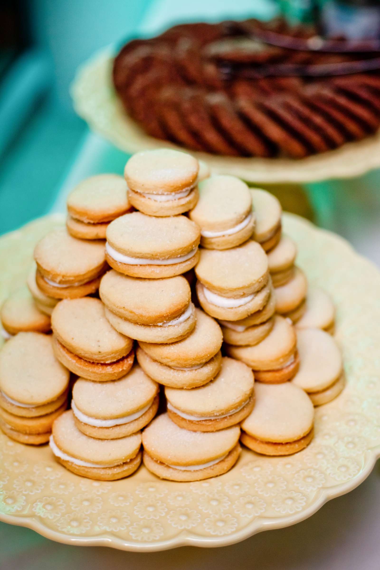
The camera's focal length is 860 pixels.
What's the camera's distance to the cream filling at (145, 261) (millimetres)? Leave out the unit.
438
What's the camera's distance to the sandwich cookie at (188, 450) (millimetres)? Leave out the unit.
441
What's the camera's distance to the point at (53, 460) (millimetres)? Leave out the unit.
455
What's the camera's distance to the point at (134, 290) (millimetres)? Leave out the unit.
437
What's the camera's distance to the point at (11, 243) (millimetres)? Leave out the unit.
583
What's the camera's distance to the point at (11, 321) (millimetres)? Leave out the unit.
497
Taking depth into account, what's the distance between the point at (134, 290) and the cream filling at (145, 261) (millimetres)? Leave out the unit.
16
